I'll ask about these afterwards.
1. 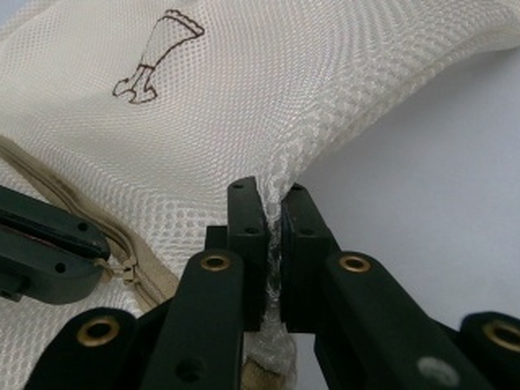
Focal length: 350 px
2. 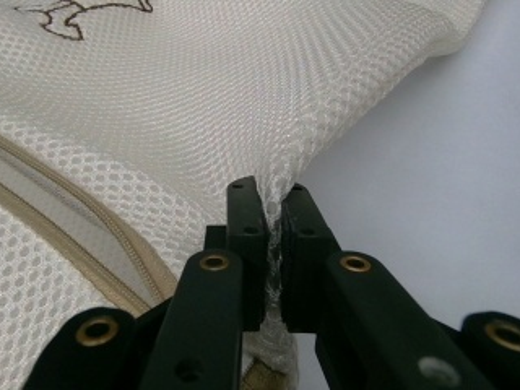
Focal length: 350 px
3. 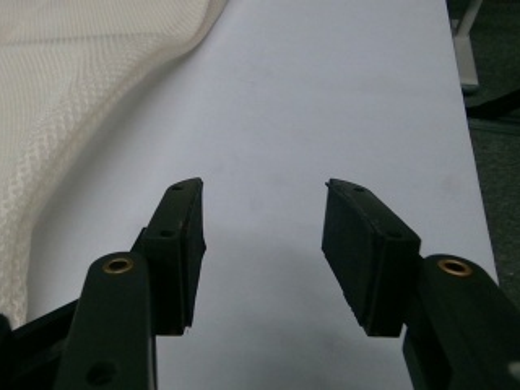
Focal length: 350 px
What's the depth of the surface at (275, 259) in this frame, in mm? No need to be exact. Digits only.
156
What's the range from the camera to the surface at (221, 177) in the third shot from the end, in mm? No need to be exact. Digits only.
175
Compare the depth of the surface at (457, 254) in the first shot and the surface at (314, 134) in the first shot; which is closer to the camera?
surface at (314, 134) in the first shot
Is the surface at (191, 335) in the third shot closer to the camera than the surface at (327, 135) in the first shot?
No
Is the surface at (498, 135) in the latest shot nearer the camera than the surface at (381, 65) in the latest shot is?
No
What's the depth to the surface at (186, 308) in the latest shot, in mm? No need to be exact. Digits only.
78
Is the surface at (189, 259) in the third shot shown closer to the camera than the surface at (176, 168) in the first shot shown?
Yes
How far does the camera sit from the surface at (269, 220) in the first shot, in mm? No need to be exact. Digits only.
93
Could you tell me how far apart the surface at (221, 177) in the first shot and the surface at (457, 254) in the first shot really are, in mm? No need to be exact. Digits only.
107
